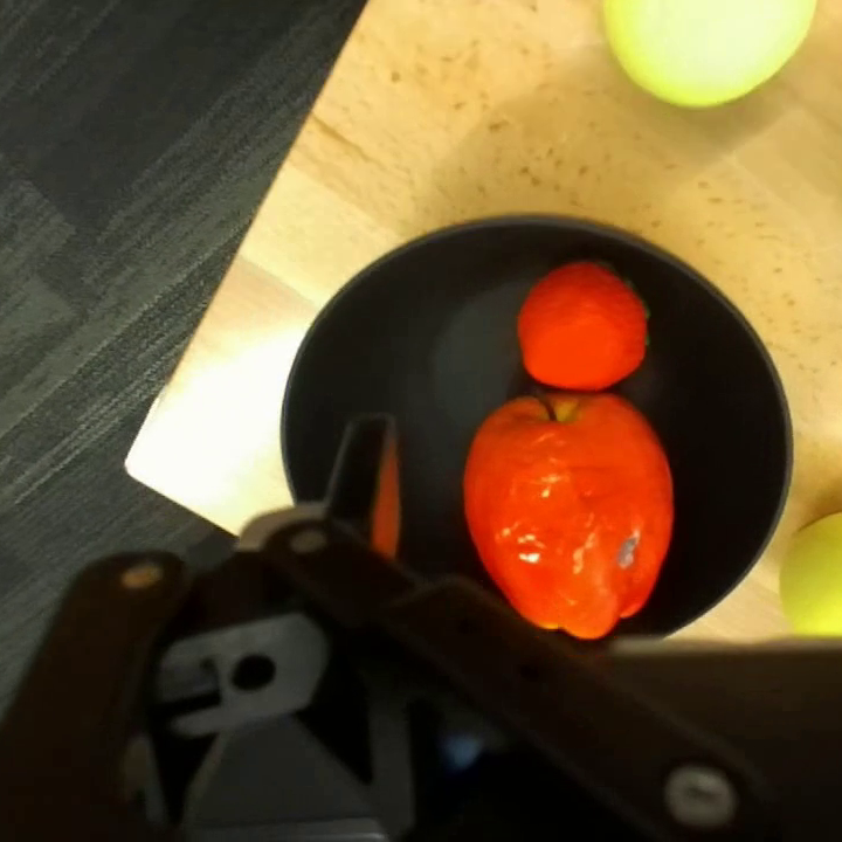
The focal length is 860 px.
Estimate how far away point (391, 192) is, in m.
0.31
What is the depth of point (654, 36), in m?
0.24
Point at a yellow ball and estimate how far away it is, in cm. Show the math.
Pixel: (702, 48)
Edge pixels: (615, 53), (792, 53)
Size in pixels = 792 − 615 = 177 px
Real size ≈ 4.9 cm
Distance from the camera = focal length × real size ÷ size in pixels = 860 × 4.9 ÷ 177 = 23.8 cm
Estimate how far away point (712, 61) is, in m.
0.24
